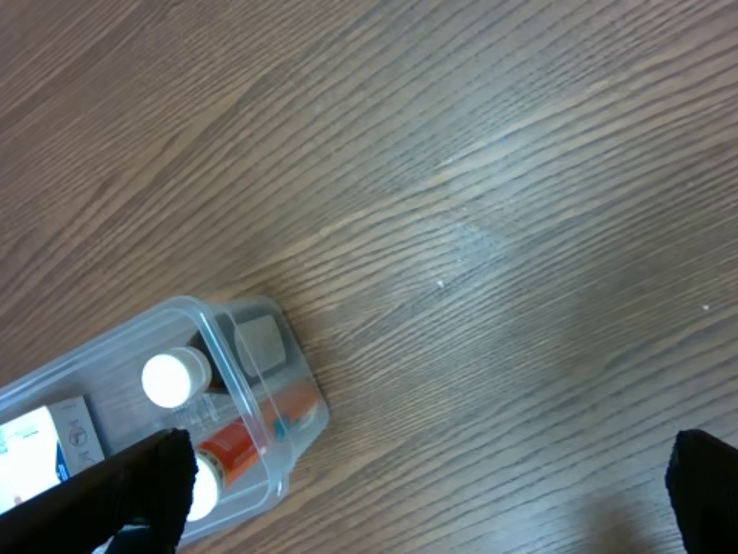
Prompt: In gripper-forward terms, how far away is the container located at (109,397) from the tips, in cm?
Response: 26.6

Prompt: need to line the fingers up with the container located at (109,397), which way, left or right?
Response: left

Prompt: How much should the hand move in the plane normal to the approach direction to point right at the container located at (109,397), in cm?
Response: 26.9 left, 19.8 down

